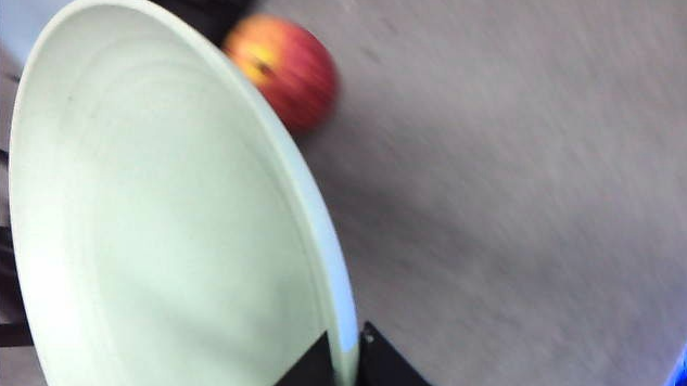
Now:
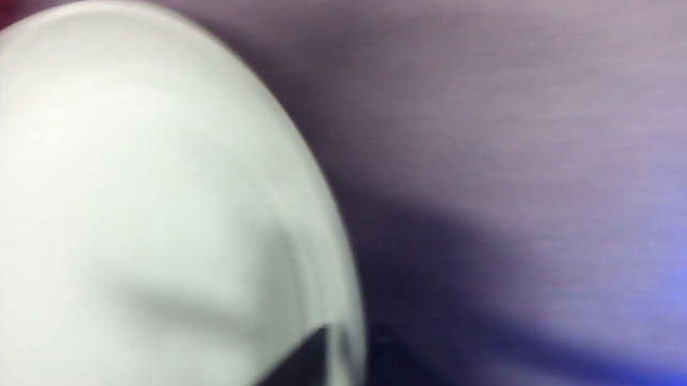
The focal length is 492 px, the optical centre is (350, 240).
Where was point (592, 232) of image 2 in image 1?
[645, 261]
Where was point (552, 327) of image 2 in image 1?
[623, 302]
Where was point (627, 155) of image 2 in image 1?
[664, 230]
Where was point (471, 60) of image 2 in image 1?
[596, 177]
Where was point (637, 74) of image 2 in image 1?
[672, 196]
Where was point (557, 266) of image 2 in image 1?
[628, 274]
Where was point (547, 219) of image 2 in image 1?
[625, 253]
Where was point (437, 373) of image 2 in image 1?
on the gripper
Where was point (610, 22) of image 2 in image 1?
[662, 173]
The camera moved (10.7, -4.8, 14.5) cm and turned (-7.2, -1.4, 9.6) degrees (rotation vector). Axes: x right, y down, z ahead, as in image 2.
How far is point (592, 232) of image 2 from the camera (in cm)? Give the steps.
Same point in image 1: (645, 261)
Lens distortion: small
Without the rotation = (645, 261) rotated by (7.2, 1.4, -9.6) degrees = (658, 147)
Shift in y = 147 - 232 = -85 px
Pixels from centre = 147 - 240 = -93 px
Depth = (focal length · move down - pixels from centre · move ahead) / shift = (492 · (-4.8) - (-93) · 14.5) / (-85) = (-2361.6 - (-1348.5)) / (-85) = -1013.1 / (-85) = 11.9 cm
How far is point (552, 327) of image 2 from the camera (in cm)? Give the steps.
Same point in image 1: (623, 302)
Lens distortion: small
Without the rotation = (623, 302) rotated by (7.2, 1.4, -9.6) degrees = (640, 193)
Shift in y = 193 - 327 = -134 px
Pixels from centre = 193 - 240 = -47 px
Depth = (focal length · move down - pixels from centre · move ahead) / shift = (492 · (-4.8) - (-47) · 14.5) / (-134) = (-2361.6 - (-681.5)) / (-134) = -1680.1 / (-134) = 12.5 cm
